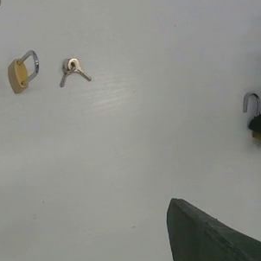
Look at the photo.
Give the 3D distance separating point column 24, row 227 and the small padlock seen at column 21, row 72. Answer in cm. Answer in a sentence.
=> A string stretched from point column 24, row 227 to the small padlock seen at column 21, row 72 would measure 16.0 cm.
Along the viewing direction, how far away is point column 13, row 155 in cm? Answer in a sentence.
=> Looking through the camera, point column 13, row 155 is about 38.0 cm away.
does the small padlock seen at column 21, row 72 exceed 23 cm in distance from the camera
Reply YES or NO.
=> YES.
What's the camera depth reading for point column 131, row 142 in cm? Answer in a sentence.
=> From where the picture was taken, point column 131, row 142 is about 46.1 cm away.
